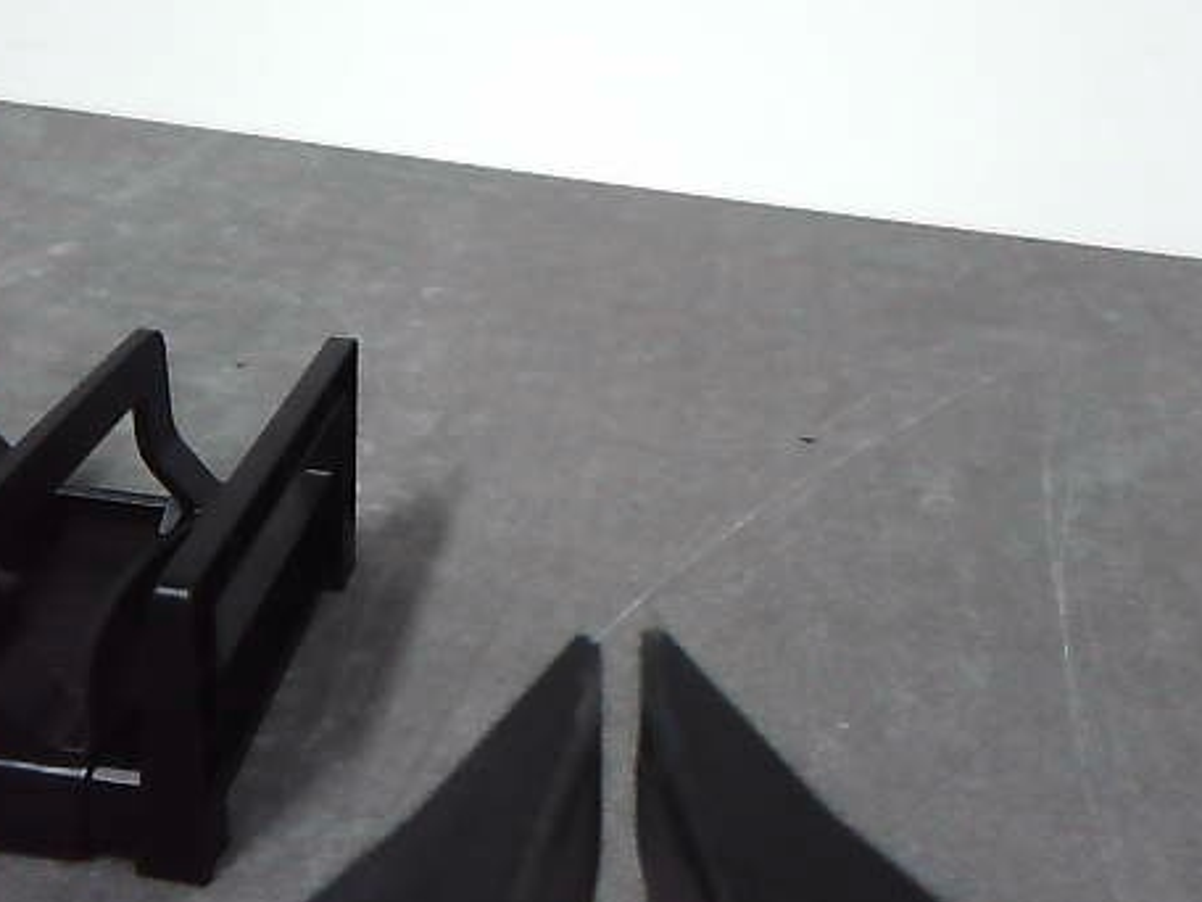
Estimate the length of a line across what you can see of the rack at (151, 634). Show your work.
Real span ≈ 10.0 cm
Opposite edges: (18, 851), (58, 402)
Span in pixels = √((58 - 18)² + (851 - 402)²) = 451 px
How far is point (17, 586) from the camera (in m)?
0.324
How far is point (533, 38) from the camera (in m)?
0.698
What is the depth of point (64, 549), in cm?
34.4
